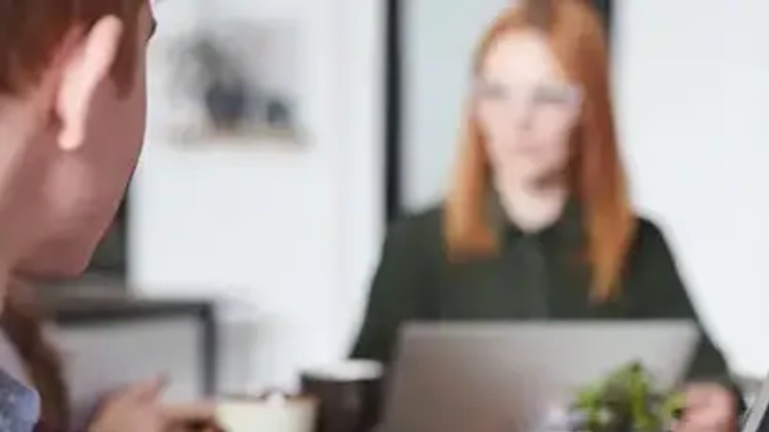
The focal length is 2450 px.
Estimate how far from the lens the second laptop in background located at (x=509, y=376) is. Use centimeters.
221.9 cm.
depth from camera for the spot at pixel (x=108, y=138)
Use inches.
46.5 in.
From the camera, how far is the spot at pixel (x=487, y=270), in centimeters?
288.4 cm.
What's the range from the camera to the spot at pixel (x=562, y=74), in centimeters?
283.9 cm.
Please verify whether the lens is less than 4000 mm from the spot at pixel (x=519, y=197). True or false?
True.
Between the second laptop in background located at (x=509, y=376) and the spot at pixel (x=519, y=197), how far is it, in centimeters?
73.7 cm.
